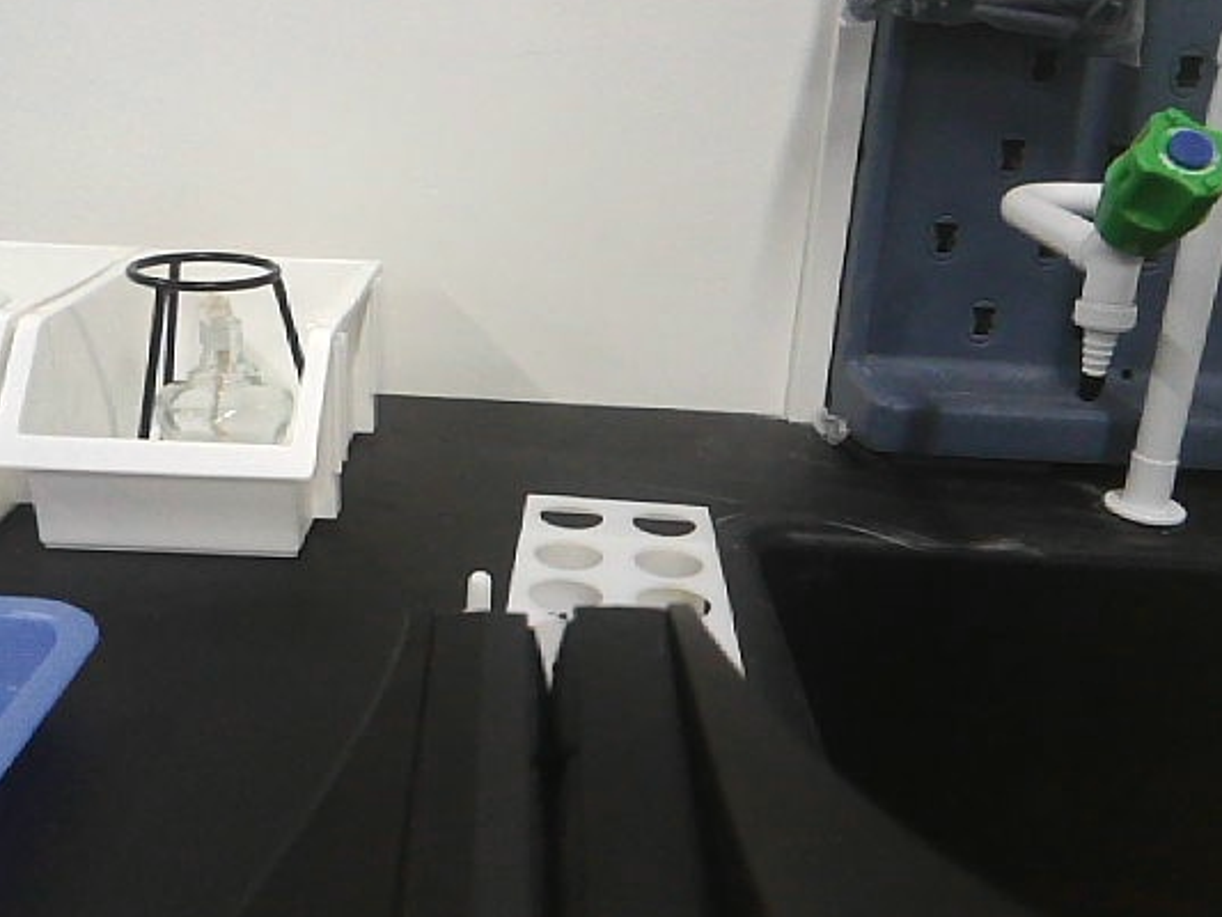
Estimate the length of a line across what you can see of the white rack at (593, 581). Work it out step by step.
Actual span: about 6.9 cm
Edge pixels: (512, 580), (726, 585)
Apparent span = sqrt((726 - 512)^2 + (585 - 580)^2) = 214 px
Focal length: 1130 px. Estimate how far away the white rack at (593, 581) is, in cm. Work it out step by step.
Depth = focal length * actual span / apparent span = 1130 * 6.9 / 214 = 36.4 cm
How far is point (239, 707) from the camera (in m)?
0.455
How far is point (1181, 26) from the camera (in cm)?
72.0
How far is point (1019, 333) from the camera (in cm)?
78.3
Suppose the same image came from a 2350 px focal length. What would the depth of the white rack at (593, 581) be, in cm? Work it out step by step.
Depth = focal length * actual span / apparent span = 2350 * 6.9 / 214 = 75.8 cm
